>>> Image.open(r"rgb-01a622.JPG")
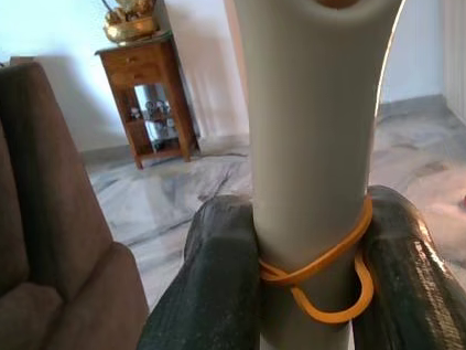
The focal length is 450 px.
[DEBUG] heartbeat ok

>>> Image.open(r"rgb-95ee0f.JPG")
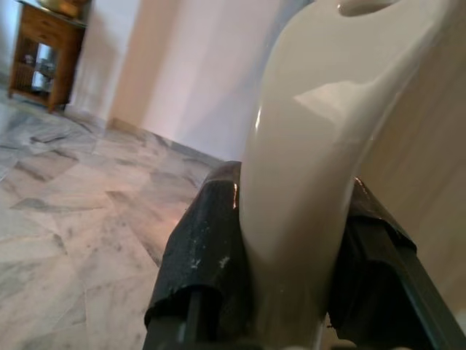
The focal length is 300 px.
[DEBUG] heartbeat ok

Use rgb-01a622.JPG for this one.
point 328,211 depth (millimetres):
70
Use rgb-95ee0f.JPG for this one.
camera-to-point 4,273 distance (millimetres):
903
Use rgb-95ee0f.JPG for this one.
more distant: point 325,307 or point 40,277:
point 40,277
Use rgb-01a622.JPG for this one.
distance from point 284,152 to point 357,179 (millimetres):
13
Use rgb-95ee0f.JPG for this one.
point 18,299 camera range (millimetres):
854
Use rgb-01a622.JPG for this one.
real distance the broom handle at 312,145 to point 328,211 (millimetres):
11
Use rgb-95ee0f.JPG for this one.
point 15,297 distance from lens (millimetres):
857
